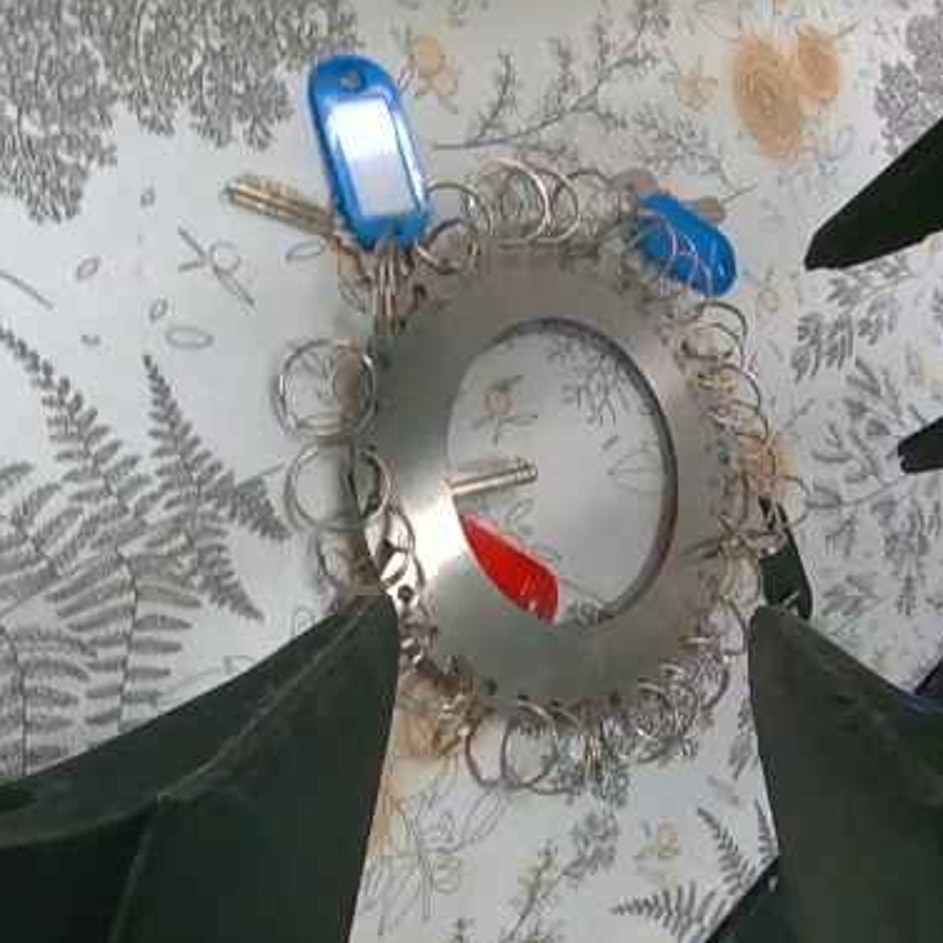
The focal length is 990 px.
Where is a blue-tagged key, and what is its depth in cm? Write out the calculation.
Location: (366, 143)
Edges: (342, 57), (396, 242)
Size in pixels = √((396 - 342)² + (242 - 57)²) = 193 px
Real size ≈ 4.8 cm
Distance from the camera = focal length · real size / size in pixels = 990 · 4.8 / 193 = 24.6 cm
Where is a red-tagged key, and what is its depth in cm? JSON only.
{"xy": [511, 569], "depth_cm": 26.0}
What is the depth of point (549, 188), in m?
0.287
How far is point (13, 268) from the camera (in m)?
0.191
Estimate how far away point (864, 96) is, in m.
0.410
